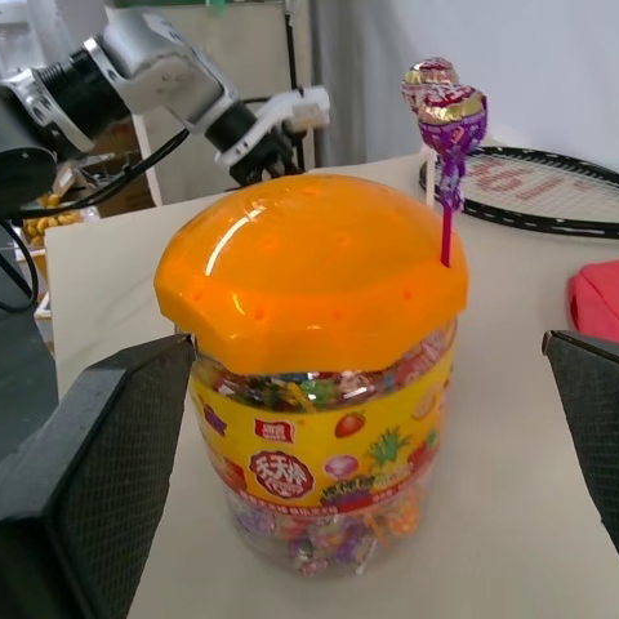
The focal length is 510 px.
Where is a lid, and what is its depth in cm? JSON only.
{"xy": [310, 271], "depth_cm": 19.6}
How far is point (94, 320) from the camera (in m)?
0.500
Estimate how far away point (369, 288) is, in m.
0.194
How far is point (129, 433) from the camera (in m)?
0.071
